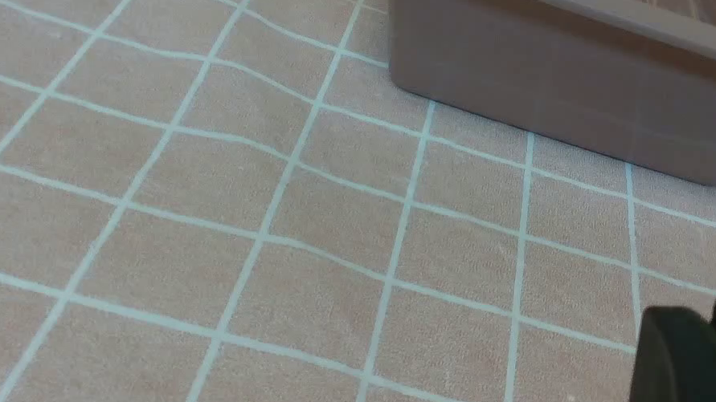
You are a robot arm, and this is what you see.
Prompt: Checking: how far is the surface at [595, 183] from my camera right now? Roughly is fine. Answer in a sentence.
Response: Seen from the camera, the surface at [595, 183] lies at a depth of 31 cm.

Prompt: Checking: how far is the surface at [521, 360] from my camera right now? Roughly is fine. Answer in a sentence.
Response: Seen from the camera, the surface at [521, 360] lies at a depth of 24 cm.

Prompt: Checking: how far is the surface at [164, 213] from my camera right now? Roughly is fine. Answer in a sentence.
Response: Seen from the camera, the surface at [164, 213] lies at a depth of 26 cm.

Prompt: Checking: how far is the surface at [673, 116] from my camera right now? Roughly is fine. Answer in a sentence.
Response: Seen from the camera, the surface at [673, 116] lies at a depth of 28 cm.

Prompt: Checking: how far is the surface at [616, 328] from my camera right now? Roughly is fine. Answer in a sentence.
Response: Seen from the camera, the surface at [616, 328] lies at a depth of 26 cm.

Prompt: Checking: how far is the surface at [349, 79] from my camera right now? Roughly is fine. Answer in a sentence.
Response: Seen from the camera, the surface at [349, 79] lies at a depth of 32 cm.

